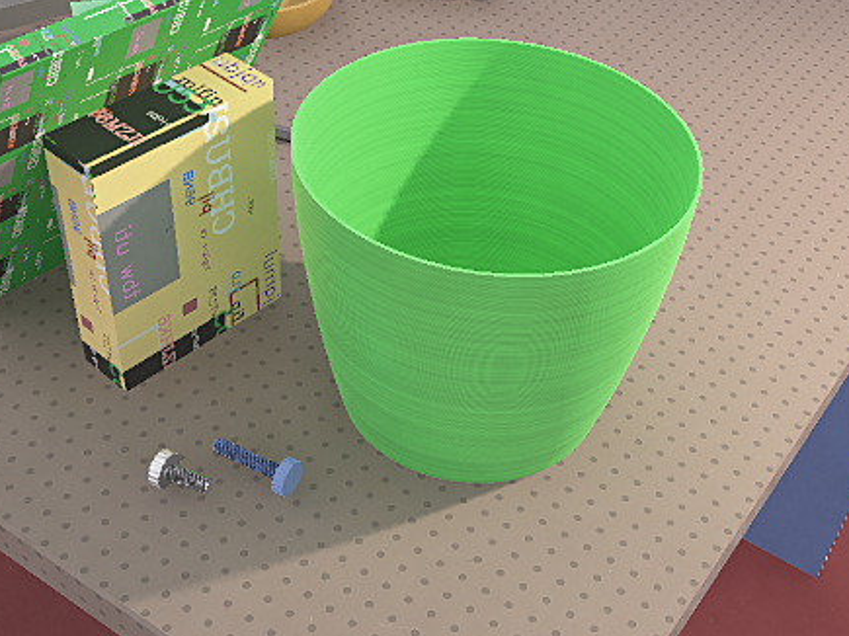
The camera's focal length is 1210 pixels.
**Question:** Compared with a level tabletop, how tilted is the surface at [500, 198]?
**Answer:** 80 degrees.

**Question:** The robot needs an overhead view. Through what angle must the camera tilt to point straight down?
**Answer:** 48 degrees.

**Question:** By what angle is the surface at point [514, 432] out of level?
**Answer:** 79 degrees.

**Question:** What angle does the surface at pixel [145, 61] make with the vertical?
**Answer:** 27 degrees.

